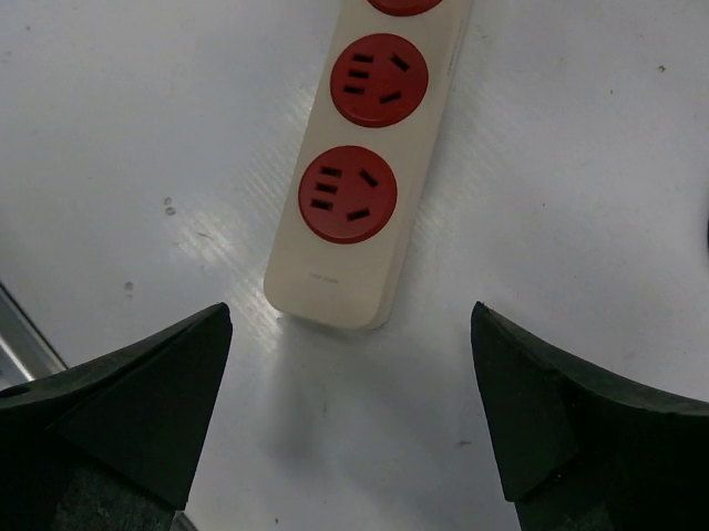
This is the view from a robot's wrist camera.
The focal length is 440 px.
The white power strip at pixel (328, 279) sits 1.8 cm from the gripper's fingertips.
